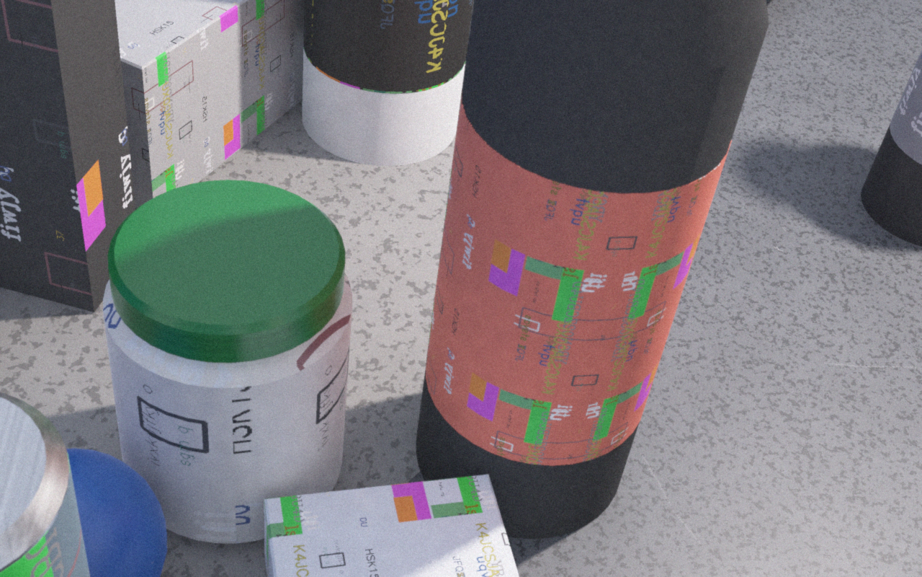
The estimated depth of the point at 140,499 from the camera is 33.8 centimetres.
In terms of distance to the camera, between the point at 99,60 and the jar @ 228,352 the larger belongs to the point at 99,60.
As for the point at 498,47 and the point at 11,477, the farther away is the point at 498,47.
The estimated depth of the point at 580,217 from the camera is 30.4 centimetres.
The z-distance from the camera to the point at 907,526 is 42.2 centimetres.
